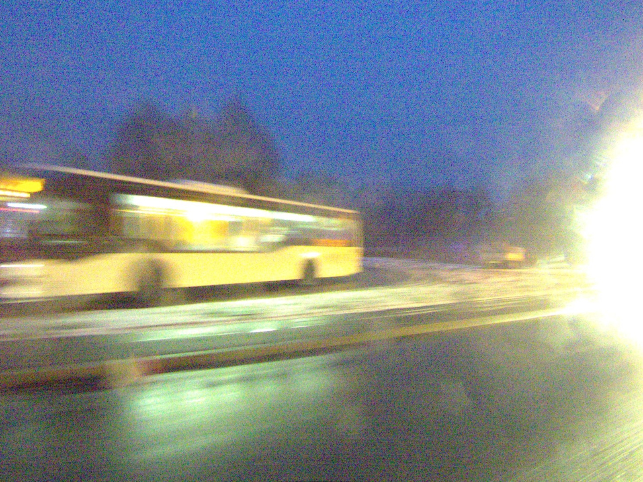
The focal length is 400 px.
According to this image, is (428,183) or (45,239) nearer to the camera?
(45,239)

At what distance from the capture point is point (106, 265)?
29.8ft

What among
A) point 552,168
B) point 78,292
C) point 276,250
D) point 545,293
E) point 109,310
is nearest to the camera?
point 109,310

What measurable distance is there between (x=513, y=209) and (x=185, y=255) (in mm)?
46838

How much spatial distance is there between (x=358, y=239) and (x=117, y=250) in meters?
9.73

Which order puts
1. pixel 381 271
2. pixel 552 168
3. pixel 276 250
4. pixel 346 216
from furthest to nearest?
pixel 552 168 > pixel 381 271 > pixel 346 216 > pixel 276 250

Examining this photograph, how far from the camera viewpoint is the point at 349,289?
1065cm

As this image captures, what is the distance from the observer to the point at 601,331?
6787 millimetres

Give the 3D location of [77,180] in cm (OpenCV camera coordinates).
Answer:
(-535, -127, 871)

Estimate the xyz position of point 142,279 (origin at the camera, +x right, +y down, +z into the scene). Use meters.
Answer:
(-4.43, 0.91, 9.81)

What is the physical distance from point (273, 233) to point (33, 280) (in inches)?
260

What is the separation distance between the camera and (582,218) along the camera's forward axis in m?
36.9

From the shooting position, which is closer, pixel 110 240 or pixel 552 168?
pixel 110 240

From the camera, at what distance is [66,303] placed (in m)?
8.56

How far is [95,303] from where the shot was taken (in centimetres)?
887

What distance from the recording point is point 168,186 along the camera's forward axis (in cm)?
1049

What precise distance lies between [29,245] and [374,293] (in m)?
7.58

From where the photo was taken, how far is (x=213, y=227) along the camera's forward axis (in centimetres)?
1144

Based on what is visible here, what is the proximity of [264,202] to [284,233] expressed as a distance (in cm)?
138

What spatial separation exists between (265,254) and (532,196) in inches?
1150

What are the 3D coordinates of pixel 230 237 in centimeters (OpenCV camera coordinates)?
(-273, -11, 1182)

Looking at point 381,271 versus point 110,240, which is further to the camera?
point 381,271

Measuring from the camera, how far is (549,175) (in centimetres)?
3298
